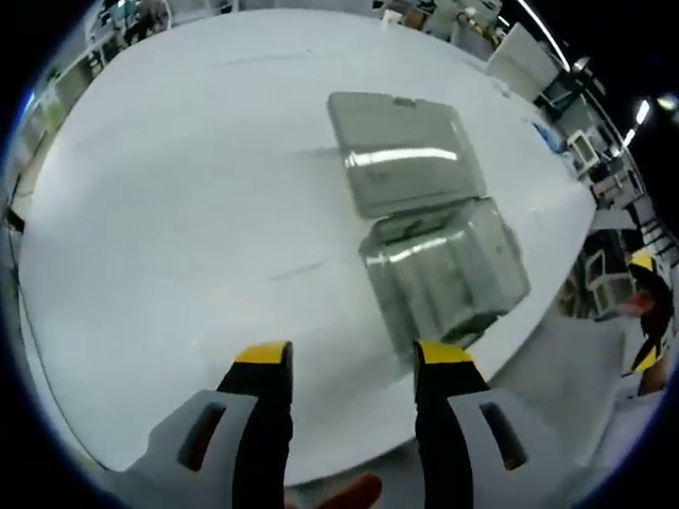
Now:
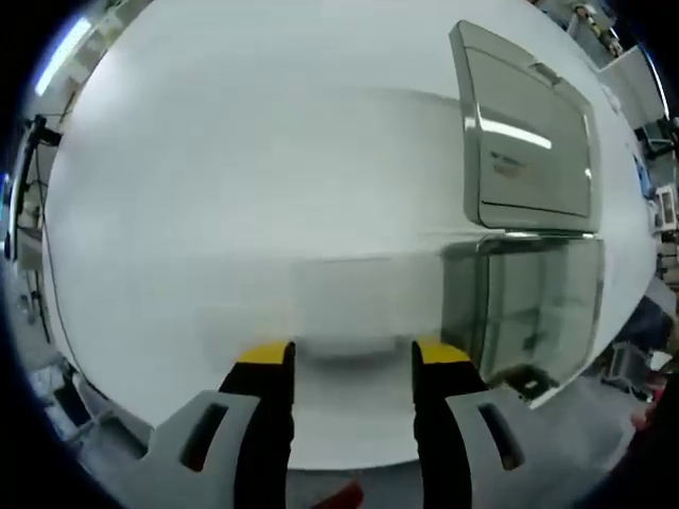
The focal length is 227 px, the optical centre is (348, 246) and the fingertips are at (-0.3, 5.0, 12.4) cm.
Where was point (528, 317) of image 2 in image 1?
[454, 279]
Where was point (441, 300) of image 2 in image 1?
[371, 284]
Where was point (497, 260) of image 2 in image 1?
[405, 243]
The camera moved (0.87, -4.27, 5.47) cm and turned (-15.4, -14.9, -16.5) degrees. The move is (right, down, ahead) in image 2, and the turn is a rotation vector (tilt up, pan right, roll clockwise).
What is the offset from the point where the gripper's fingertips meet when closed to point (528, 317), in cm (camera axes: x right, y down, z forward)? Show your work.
Match in image 1: (454, 279)
Lens distortion: too large to triangulate
Depth by eye ~ 13.7 cm
Right of the camera ~ 15.0 cm
Down from the camera ~ 6.0 cm
Offset = (right, down, depth) - fingertips = (15.0, 6.0, 13.7) - (-0.3, 5.0, 12.4) = (15.3, 1.0, 1.3) cm
Between the fingers? no
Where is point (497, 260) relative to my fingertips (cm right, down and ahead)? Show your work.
Match in image 1: (405, 243)
Lens distortion: significant, but it mostly cancels in the depth
With the camera's turn undone = (405, 243) rotated by (15.4, 14.9, 16.5) degrees = (484, 205)
Shift in y = 205 - 260 = -55 px
Pixels from centre = 205 - 246 = -41 px
Depth = (focal length * move down - pixels from centre * move ahead) / shift = (227 * (-4.27) - (-41) * 5.47) / (-55) = (-969.29 - (-224.27)) / (-55) = -745.02 / (-55) = 13.5 cm
Right of the camera ~ 10.5 cm
Down from the camera ~ 1.0 cm
Offset = (right, down, depth) - fingertips = (10.5, 1.0, 13.5) - (-0.3, 5.0, 12.4) = (10.8, -4.0, 1.1) cm
Between the fingers? no
